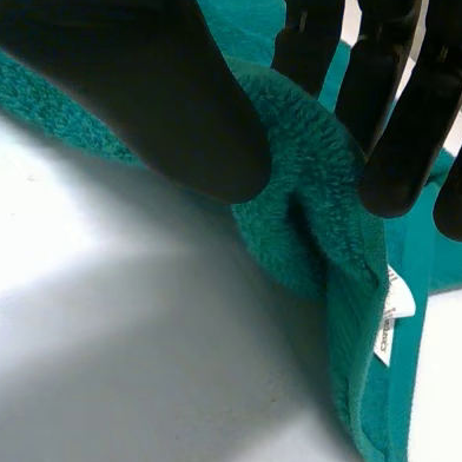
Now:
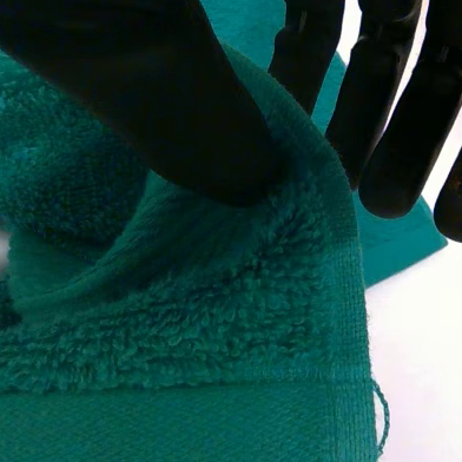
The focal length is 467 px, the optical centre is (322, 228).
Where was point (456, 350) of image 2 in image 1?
out of view
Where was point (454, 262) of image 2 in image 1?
out of view
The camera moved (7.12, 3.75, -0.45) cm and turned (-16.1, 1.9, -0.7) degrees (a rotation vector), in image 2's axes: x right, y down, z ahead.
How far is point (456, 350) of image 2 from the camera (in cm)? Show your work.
Same point in image 1: out of view, so can't triangulate
Depth ≈ 28.0 cm
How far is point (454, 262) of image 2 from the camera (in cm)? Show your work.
Same point in image 1: out of view, so can't triangulate
Depth ≈ 31.6 cm
